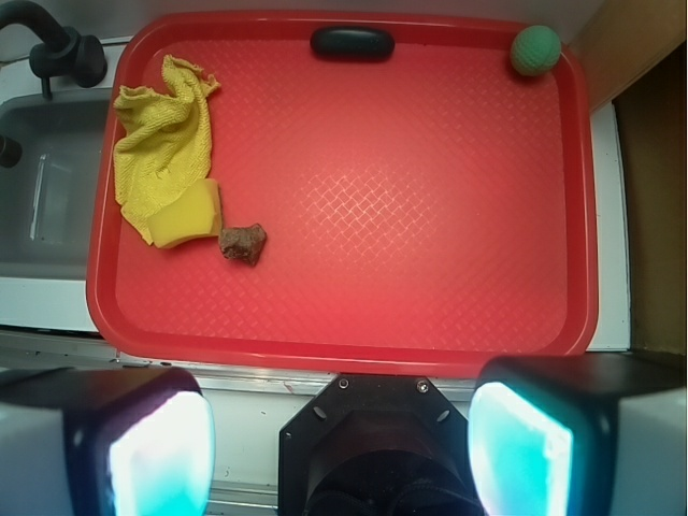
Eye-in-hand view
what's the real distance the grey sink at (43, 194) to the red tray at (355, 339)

30.0 centimetres

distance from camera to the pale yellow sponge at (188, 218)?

26.5 centimetres

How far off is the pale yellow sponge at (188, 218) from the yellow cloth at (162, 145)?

6.7 centimetres

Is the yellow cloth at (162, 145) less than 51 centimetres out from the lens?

Yes

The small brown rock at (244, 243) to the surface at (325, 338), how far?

9.3 centimetres

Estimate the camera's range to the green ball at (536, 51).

26.4 centimetres

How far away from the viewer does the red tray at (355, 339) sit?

27.0 centimetres

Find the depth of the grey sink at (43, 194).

29.7 centimetres

